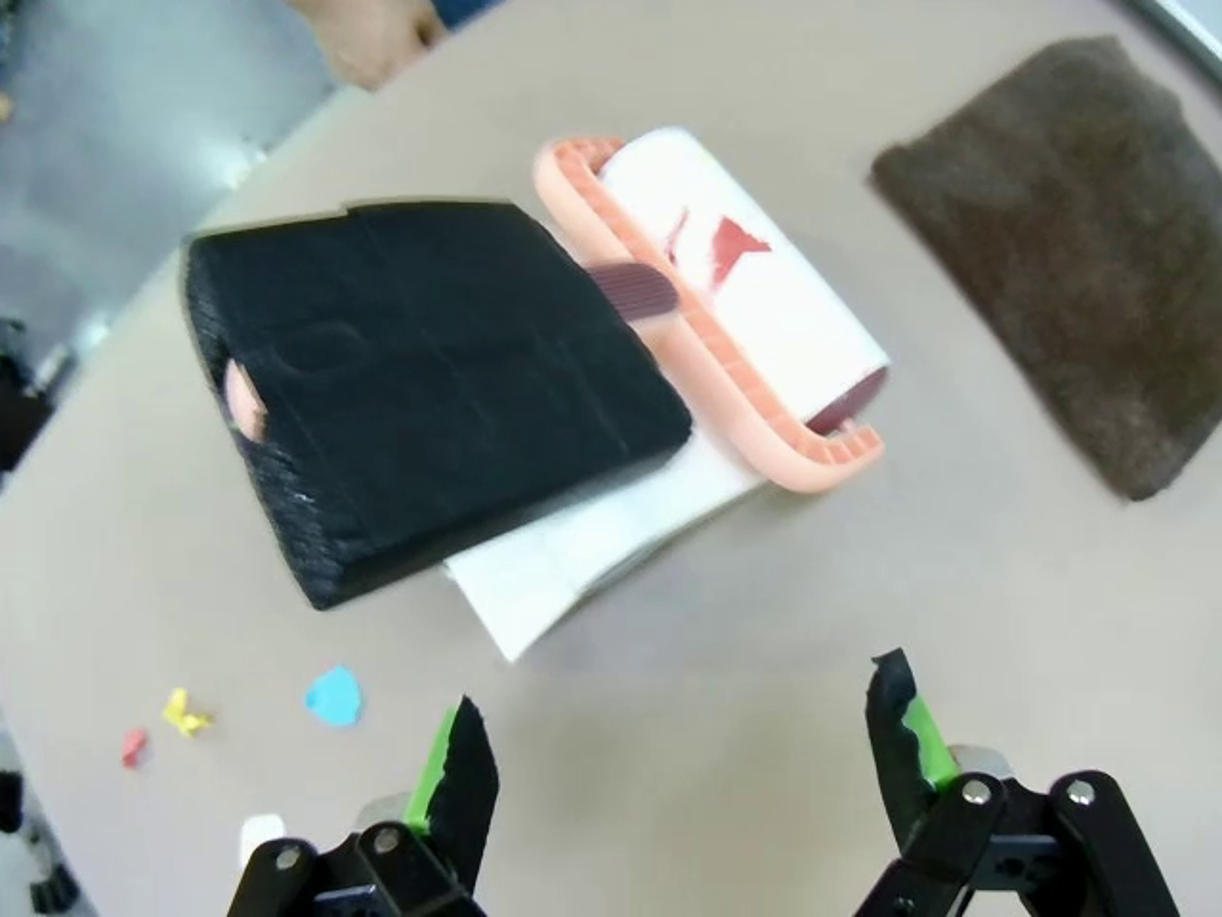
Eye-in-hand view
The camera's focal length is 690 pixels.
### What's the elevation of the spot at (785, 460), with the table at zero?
Approx. 6.3cm.

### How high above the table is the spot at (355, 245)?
Approx. 12.9cm.

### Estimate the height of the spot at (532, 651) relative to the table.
Approx. 0.0cm.

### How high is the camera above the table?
Approx. 23.7cm.

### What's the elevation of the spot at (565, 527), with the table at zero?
Approx. 8.7cm.

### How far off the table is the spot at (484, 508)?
Approx. 13.1cm.

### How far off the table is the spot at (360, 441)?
Approx. 14.2cm.

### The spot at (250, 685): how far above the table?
Approx. 0.0cm.

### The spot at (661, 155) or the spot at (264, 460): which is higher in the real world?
The spot at (264, 460).

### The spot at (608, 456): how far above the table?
Approx. 11.1cm.

